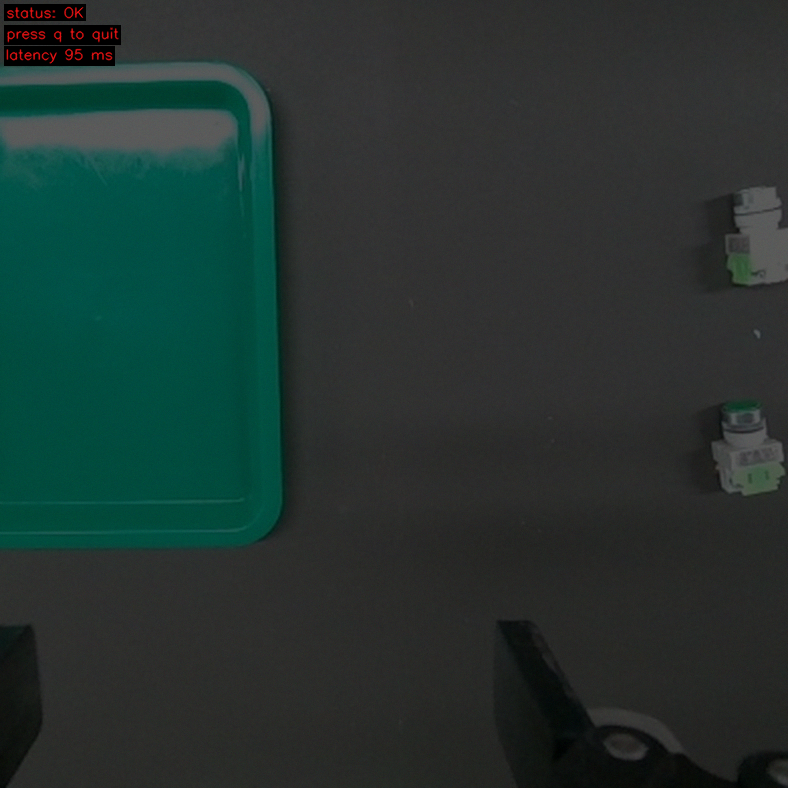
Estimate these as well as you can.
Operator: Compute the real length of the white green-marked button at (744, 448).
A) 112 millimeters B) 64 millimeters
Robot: B
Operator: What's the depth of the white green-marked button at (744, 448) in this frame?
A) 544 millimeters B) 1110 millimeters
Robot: A
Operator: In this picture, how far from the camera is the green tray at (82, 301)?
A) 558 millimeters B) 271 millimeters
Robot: A
